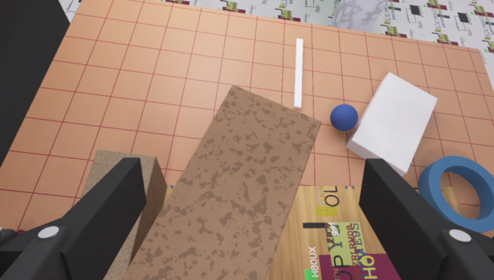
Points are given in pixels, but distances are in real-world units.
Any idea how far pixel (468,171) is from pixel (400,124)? Approx. 11.4 cm
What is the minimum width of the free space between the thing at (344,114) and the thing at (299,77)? Approx. 4.5 cm
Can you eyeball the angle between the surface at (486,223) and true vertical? Approx. 90 degrees
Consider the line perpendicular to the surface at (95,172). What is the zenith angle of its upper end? Approx. 0 degrees
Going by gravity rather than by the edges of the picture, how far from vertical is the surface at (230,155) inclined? Approx. 90 degrees
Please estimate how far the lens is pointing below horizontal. Approx. 63 degrees
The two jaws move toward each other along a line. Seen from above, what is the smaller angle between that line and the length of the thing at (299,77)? Approx. 85 degrees
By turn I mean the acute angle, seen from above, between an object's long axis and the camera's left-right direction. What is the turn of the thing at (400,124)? Approx. 57 degrees
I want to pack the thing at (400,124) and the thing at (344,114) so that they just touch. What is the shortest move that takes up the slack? Approx. 0.5 cm
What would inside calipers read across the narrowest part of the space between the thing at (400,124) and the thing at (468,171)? Approx. 2.7 cm
